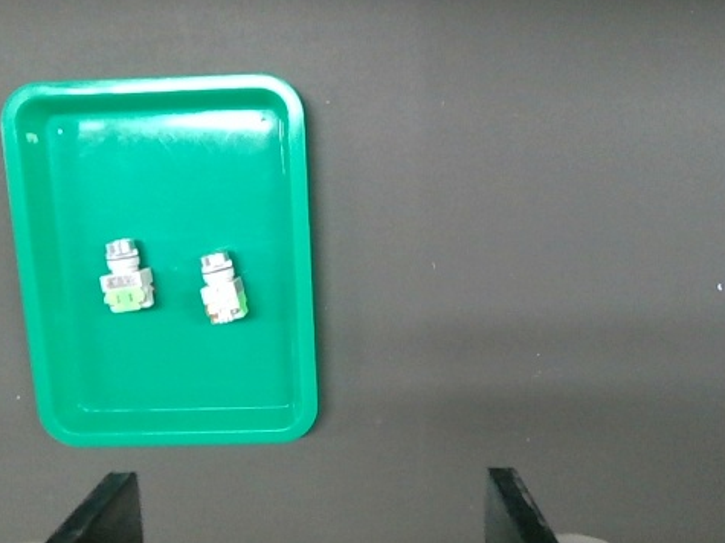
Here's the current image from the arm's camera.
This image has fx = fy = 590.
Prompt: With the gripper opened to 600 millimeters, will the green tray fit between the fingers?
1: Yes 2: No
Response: 1

